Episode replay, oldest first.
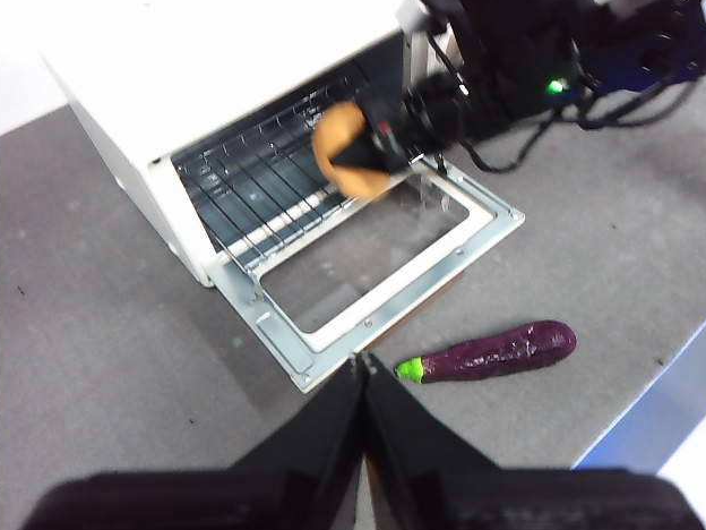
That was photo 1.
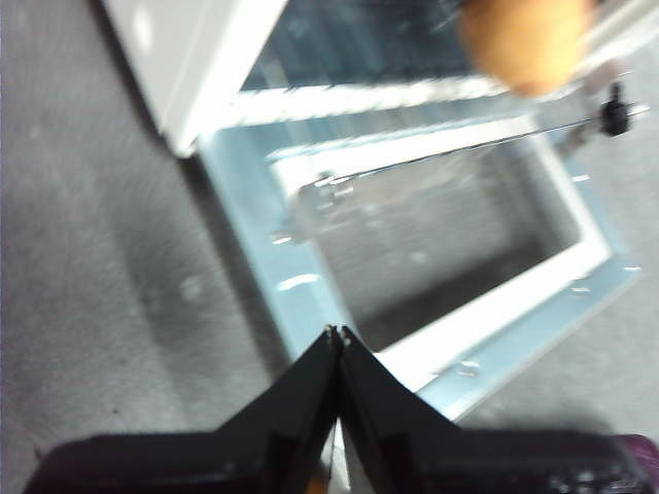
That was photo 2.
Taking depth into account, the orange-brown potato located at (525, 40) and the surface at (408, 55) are 11.8 cm apart.
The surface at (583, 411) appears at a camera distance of 32.9 cm.
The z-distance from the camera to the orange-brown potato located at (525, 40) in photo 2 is 23.7 cm.
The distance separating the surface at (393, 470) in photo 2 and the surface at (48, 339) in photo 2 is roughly 17.5 cm.
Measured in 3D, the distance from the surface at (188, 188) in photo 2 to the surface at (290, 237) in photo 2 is 6.7 cm.
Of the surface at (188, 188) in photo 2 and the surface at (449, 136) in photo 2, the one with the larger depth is the surface at (449, 136) in photo 2.
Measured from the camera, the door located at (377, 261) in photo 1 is 56.4 cm away.
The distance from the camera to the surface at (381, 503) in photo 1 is 9.7 cm.
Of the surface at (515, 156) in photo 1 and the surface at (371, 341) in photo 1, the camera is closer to the surface at (371, 341) in photo 1.
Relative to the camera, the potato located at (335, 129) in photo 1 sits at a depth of 45.8 cm.
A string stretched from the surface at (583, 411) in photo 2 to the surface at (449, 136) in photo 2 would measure 21.3 cm.
